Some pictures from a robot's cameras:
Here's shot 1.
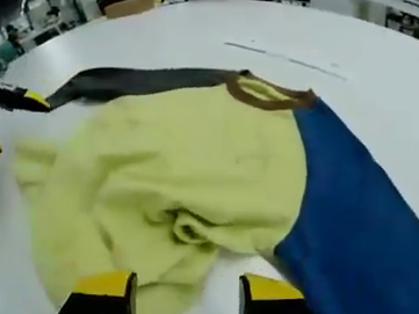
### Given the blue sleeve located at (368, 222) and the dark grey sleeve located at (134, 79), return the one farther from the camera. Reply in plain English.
Of the blue sleeve located at (368, 222) and the dark grey sleeve located at (134, 79), the one farther from the camera is the dark grey sleeve.

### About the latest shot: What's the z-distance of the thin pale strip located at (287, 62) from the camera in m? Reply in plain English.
The range from the camera to the thin pale strip located at (287, 62) is 0.410 m.

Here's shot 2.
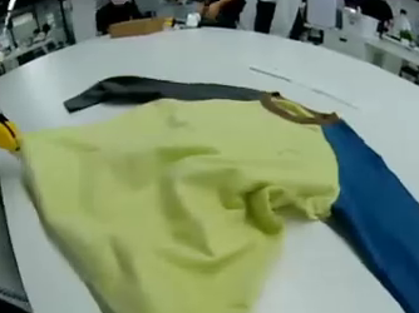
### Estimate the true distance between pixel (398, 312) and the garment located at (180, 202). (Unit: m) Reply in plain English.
The actual distance between pixel (398, 312) and the garment located at (180, 202) is close to 0.202 m.

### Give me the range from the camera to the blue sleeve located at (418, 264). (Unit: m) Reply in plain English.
Seen from the camera, the blue sleeve located at (418, 264) lies at a depth of 0.175 m.

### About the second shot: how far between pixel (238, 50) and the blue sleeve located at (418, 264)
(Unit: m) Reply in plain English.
The straight-line distance between pixel (238, 50) and the blue sleeve located at (418, 264) is 0.780 m.

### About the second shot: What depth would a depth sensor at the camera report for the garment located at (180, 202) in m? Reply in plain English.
In camera coordinates, the garment located at (180, 202) has a depth of 0.211 m.

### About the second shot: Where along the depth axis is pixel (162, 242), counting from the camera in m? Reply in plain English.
In camera coordinates, pixel (162, 242) has a depth of 0.186 m.

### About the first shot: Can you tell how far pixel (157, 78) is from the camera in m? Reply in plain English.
The distance from the camera to pixel (157, 78) is 0.404 m.

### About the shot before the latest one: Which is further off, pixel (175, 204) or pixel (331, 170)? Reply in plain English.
From the camera's viewpoint, the farther of pixel (175, 204) and pixel (331, 170) is pixel (331, 170).

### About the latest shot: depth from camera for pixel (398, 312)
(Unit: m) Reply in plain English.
The distance between the lens and pixel (398, 312) is 0.142 m.

